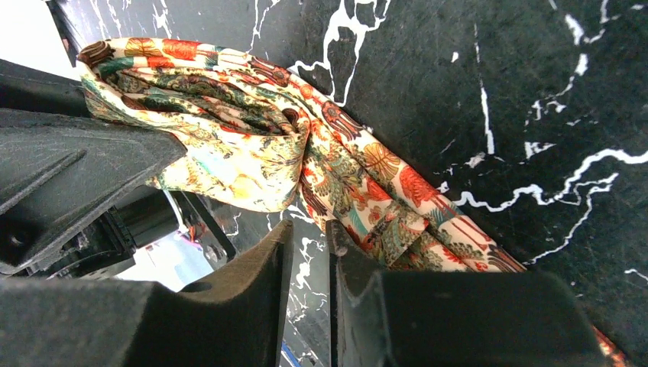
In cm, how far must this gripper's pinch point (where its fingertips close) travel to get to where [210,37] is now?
10.9

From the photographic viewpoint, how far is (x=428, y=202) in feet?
0.34

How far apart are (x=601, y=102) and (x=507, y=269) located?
5.0 centimetres

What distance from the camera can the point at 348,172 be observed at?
0.405 ft

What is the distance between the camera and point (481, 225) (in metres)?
0.10

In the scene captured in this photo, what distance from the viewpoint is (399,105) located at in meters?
0.10

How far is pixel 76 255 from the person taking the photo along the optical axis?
0.27 m

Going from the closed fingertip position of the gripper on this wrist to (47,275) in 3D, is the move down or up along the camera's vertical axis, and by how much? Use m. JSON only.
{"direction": "down", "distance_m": 0.053}

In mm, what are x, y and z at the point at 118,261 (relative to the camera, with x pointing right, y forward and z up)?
(-187, 299, -67)

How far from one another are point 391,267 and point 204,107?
0.09 metres

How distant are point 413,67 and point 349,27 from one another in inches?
1.00

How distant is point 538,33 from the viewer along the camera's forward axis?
0.07 meters

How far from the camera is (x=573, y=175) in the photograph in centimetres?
7.5

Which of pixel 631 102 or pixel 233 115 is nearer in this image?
pixel 631 102

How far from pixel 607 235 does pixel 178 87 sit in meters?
0.15

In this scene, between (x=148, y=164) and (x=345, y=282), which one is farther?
(x=148, y=164)

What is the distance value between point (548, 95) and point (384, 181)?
0.05 meters

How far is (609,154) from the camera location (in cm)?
6.8

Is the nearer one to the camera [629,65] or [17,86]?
[629,65]

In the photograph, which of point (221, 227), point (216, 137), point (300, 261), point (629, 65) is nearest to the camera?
point (629, 65)

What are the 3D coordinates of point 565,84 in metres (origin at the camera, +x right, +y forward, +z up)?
(0.051, 0.069, 0.021)

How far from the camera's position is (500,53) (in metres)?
0.07

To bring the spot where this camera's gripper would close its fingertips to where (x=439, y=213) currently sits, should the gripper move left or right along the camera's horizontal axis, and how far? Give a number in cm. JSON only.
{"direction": "right", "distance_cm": 4.4}

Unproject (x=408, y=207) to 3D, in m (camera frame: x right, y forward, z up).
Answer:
(0.028, 0.111, -0.007)

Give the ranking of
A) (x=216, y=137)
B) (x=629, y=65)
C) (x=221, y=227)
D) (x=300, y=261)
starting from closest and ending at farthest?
(x=629, y=65) < (x=216, y=137) < (x=300, y=261) < (x=221, y=227)

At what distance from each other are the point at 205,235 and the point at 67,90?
23.3 cm

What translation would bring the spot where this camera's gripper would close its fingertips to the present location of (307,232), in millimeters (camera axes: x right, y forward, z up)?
(-1, 33, -7)
